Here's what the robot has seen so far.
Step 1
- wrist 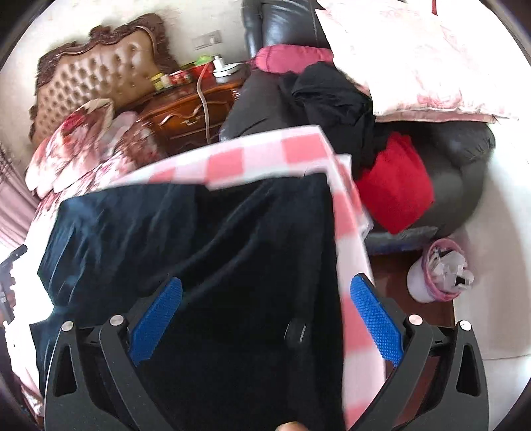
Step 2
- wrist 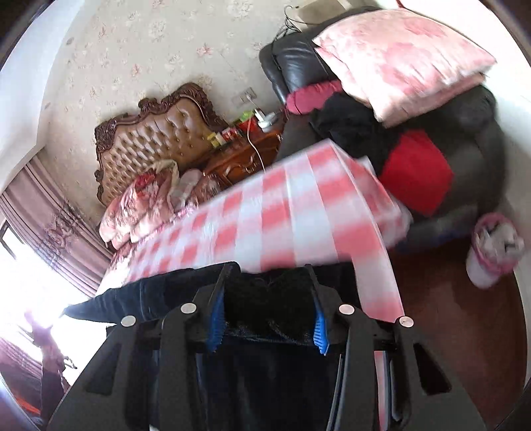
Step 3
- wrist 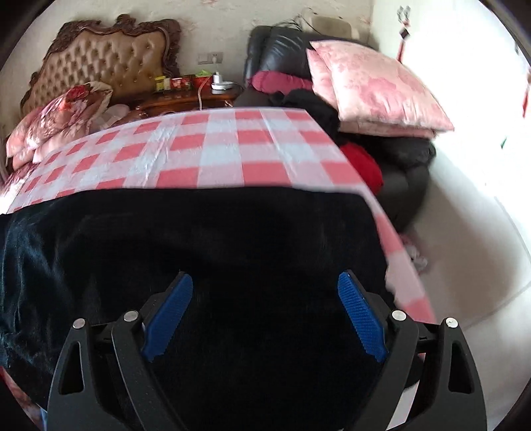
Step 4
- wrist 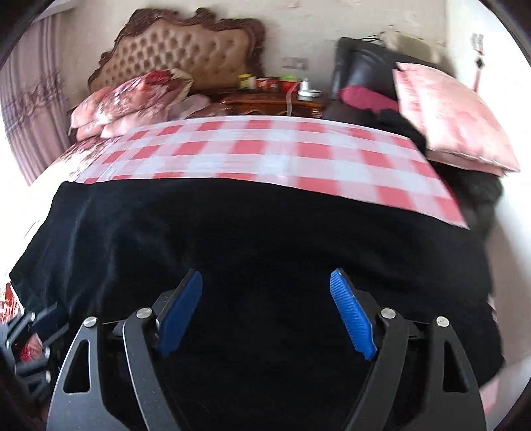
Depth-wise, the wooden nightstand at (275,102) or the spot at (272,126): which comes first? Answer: spot at (272,126)
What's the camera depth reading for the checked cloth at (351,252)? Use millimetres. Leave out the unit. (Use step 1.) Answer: 192
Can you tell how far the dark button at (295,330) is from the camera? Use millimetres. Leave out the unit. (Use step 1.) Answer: 146
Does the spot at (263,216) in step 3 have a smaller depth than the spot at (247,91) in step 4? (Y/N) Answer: Y.
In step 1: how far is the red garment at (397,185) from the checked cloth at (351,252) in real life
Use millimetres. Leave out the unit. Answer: 303
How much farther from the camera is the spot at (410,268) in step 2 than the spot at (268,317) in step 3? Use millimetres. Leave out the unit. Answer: 594
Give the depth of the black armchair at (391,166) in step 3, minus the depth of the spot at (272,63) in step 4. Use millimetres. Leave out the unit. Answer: -420
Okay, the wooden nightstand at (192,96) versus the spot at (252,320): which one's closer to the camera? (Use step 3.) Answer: spot at (252,320)
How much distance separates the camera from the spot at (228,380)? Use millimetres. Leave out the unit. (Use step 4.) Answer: 111
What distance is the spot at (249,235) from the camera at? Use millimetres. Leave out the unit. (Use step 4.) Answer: 194
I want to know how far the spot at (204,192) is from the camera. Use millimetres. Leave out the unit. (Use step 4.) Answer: 223
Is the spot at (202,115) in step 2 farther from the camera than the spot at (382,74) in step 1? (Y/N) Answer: Y.
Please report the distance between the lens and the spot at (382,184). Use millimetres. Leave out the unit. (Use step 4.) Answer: 271
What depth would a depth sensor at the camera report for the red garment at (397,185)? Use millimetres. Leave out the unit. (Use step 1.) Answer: 386
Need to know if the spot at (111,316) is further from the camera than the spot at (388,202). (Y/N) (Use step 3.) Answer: N.
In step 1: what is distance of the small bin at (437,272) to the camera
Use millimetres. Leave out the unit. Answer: 538
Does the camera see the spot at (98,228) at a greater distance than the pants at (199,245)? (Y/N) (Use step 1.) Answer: Y.
